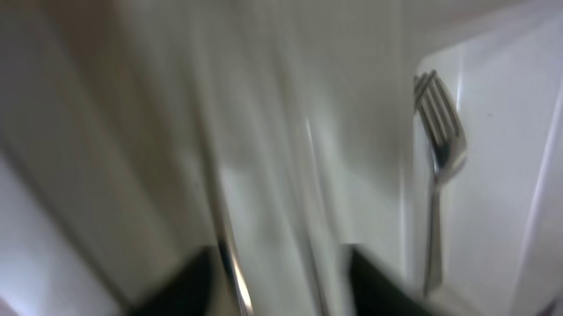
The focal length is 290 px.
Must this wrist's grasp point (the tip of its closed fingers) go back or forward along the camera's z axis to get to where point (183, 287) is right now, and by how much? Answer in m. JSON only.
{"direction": "back", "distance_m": 0.030}

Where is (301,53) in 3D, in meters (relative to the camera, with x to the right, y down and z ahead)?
(0.008, -0.043, 0.117)

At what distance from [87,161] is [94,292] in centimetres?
5.8

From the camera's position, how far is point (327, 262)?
171 mm

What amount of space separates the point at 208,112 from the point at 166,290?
6.8cm

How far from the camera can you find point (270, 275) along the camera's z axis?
15.4cm

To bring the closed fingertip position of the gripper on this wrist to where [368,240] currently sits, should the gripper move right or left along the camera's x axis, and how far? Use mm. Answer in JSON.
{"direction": "right", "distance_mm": 55}

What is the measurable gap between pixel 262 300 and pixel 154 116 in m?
0.12

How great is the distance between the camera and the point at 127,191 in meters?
0.11

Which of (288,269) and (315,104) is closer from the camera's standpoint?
(315,104)

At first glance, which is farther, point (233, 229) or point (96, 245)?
point (233, 229)

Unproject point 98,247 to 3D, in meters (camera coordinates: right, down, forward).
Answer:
(-0.073, 0.035, 0.111)

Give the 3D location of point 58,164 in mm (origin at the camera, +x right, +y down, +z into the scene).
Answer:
(-77, 2, 97)

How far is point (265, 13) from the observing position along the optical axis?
4.27 inches

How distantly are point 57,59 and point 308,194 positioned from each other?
114 mm

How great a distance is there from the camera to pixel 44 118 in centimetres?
9.1

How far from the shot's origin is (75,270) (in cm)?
11.1

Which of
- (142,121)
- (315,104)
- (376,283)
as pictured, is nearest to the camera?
(376,283)

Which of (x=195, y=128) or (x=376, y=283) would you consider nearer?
(x=376, y=283)

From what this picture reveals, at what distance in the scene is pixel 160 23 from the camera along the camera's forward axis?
9.6cm

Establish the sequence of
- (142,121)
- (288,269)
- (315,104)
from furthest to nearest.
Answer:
1. (288,269)
2. (315,104)
3. (142,121)

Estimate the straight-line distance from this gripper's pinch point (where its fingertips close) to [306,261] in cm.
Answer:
7.4

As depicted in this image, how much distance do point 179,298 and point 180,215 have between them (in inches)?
2.46

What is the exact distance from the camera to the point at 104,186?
0.345 feet

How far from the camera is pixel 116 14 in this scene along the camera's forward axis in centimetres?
9.0

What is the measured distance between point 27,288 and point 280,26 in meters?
0.14

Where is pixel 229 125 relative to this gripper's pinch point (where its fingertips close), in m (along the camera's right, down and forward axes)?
(-0.021, -0.047, 0.023)
